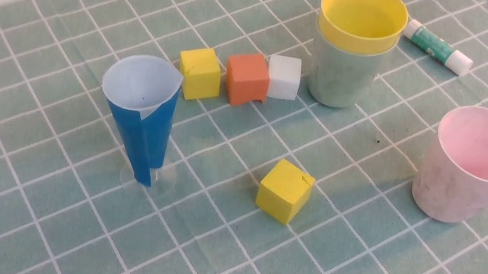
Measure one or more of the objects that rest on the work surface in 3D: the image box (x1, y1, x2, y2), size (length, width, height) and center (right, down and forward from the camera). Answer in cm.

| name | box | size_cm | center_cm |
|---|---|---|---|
| yellow cube | [256, 159, 316, 224] | [3.9, 3.6, 4.0] | [3.6, 5.3, 46.2] |
| green cup | [307, 24, 396, 108] | [6.9, 2.1, 8.2] | [9.1, -5.3, 52.7] |
| orange cube | [226, 53, 269, 106] | [4.0, 3.5, 4.3] | [0.0, -5.3, 54.0] |
| white cube | [267, 55, 302, 100] | [3.3, 3.3, 3.6] | [3.9, -5.7, 55.3] |

